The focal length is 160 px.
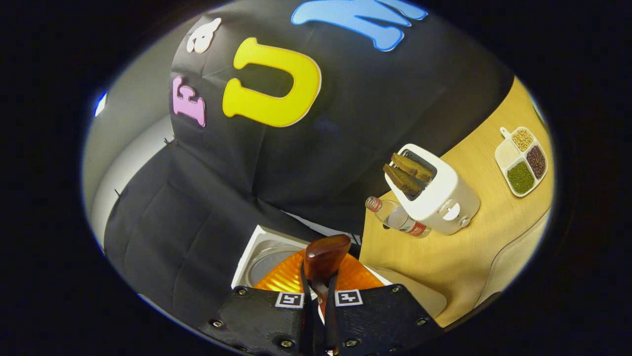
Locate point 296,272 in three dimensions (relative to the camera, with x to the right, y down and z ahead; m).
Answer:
(-0.015, 0.071, 0.092)

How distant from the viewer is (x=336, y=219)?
75.6 centimetres

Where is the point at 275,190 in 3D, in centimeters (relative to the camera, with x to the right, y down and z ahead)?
(-18.2, 4.8, 68.1)

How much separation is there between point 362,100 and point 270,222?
2.206ft

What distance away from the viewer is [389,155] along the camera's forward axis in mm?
449

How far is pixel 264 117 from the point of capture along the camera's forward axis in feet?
1.466

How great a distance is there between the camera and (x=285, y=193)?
0.681m

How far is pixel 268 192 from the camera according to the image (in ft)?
2.298

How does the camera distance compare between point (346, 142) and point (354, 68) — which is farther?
point (346, 142)

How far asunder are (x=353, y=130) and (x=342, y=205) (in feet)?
1.298

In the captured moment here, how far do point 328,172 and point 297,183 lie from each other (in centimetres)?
14.2

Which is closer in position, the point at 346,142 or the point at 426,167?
the point at 426,167

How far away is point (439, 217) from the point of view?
0.222 meters

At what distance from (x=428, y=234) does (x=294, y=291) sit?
1.422ft

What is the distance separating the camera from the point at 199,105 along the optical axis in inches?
17.13

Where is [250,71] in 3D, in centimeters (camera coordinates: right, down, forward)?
(-20.0, -37.2, 33.3)

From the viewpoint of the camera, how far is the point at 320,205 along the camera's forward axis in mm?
713

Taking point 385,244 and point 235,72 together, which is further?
point 385,244

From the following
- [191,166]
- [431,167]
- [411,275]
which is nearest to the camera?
[431,167]

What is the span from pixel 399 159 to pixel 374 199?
0.113m

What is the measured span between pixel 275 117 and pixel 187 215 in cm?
84.5

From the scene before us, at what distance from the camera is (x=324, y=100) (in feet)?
1.236

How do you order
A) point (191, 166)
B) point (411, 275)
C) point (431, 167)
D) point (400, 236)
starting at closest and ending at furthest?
point (431, 167) < point (411, 275) < point (400, 236) < point (191, 166)
